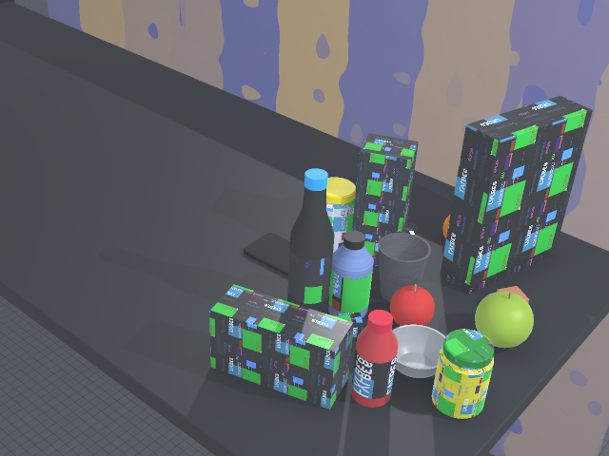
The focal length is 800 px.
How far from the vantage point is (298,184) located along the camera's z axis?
58.46 inches

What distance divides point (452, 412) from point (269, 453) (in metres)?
0.233

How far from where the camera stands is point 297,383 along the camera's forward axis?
1.011 m

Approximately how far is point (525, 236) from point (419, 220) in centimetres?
21.3

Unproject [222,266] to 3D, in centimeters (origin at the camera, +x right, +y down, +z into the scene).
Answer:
(-12.8, 6.0, 125.7)

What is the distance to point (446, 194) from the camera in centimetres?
148.3

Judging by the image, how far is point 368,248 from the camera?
126.2cm

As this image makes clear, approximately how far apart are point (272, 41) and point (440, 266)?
0.802 meters

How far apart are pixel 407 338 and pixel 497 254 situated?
222mm

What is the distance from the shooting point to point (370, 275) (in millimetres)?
1133

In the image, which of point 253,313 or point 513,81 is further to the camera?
point 513,81

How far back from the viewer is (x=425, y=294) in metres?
1.130

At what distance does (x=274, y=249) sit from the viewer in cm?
128.9

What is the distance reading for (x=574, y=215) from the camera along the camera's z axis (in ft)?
4.957

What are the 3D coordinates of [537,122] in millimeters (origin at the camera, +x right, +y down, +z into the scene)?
(333, -152, 1141)

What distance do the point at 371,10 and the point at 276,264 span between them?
65.4 cm

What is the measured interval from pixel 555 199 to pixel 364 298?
1.161ft

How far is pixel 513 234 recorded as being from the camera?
4.005 ft

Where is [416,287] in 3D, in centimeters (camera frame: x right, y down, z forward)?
(15.9, 8.5, 113.9)
